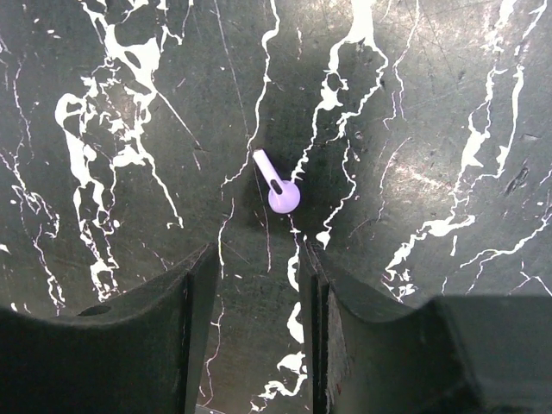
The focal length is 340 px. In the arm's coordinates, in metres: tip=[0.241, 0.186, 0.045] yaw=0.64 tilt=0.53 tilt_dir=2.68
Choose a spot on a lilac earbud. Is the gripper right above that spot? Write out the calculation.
Lilac earbud: pixel (285, 196)
Where the gripper would land: (275, 217)
Error right in the image ≈ 0.007 m
Error up in the image ≈ 0.018 m
Image right, in the arm's axes = (cos(yaw), sin(yaw)) = (cos(0.64), sin(0.64)) = (0.802, 0.597)
Image up, in the arm's axes = (-sin(yaw), cos(yaw)) = (-0.597, 0.802)
Move = error right × image right + error up × image up = 0.007 × (0.802, 0.597) + 0.018 × (-0.597, 0.802) = (-0.005, 0.019) m
Target = tip + move = (0.241, 0.186) + (-0.005, 0.019) = (0.236, 0.205) m
Distance to move = √((-0.005)² + 0.019²) = 0.01965 m
Lined up (within 0.02 m)? 0.01965 < 0.02, so yes
